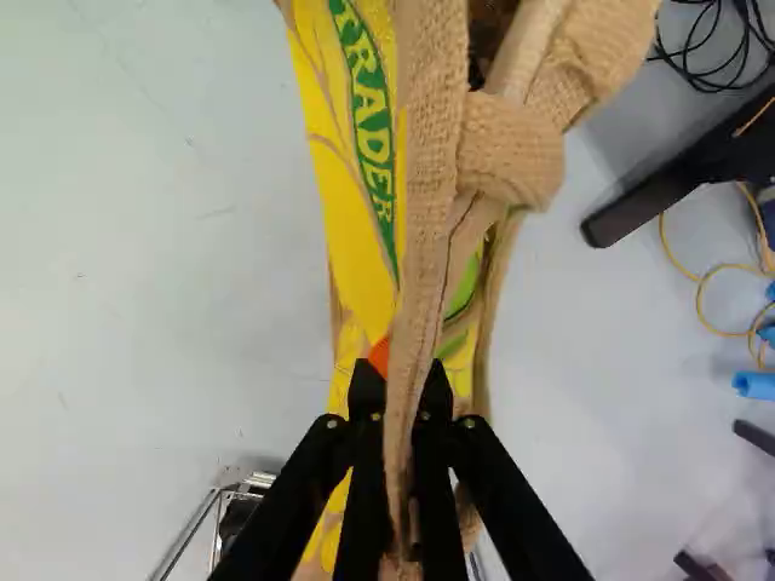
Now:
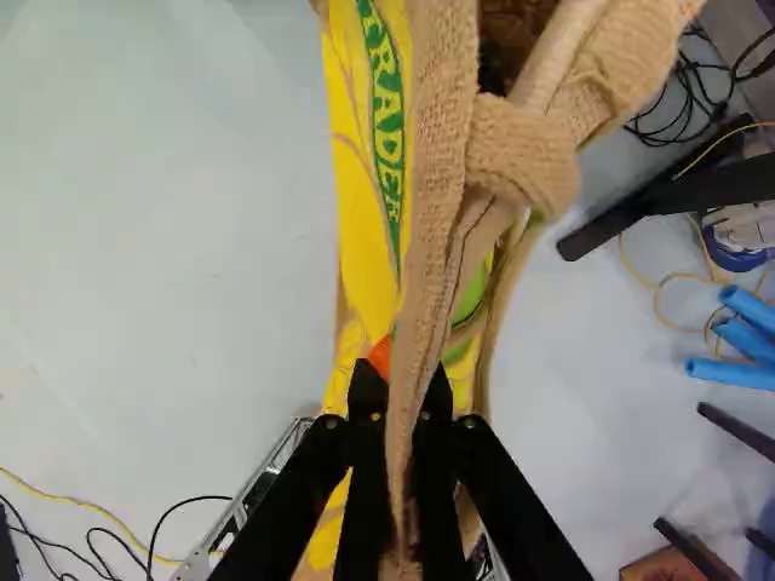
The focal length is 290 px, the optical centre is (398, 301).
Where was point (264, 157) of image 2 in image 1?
[146, 91]
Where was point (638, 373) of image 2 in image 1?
[672, 390]
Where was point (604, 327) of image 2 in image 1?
[636, 334]
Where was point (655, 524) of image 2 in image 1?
[676, 559]
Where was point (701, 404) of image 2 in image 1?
[738, 422]
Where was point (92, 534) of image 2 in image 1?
out of view
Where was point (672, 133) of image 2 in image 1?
[727, 76]
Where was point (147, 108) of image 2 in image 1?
out of view
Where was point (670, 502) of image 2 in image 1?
[693, 531]
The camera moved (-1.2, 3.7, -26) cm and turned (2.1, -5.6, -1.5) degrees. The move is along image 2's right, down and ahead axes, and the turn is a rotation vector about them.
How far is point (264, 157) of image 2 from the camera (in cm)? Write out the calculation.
Match in image 1: (146, 91)
Lens distortion: too large to triangulate
Depth ≈ 83.5 cm
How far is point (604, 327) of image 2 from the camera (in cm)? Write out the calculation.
Match in image 1: (636, 334)
Lens distortion: small
Without the rotation = (636, 334) rotated by (-2.1, 5.6, 1.5) degrees = (688, 356)
Disparity in x = 688 - 604 = 84 px
Pixels from centre = 688 - 398 = 290 px
Depth = (focal length × move right - pixels from centre × move ahead) / disparity = (290 × (-1.2) - 290 × (-26)) / 84 = (-348 - (-7540)) / 84 = 7192 / 84 = 85.6 cm
